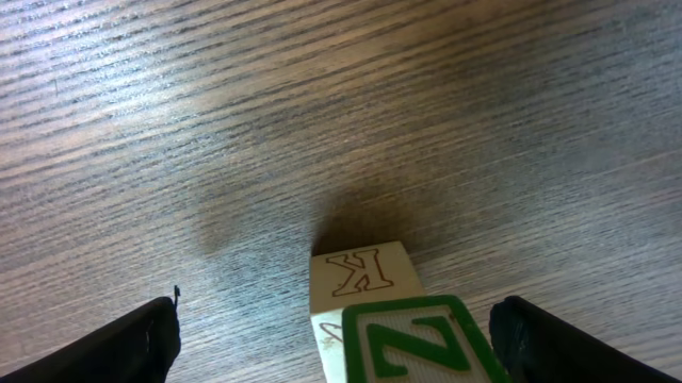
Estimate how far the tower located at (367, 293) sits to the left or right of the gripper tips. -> 0.3 inches right to line up with the tower located at (367, 293).
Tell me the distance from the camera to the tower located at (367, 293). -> Its depth is about 3.6 inches.
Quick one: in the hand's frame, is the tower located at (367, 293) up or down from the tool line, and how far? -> Move 0.3 inches up.
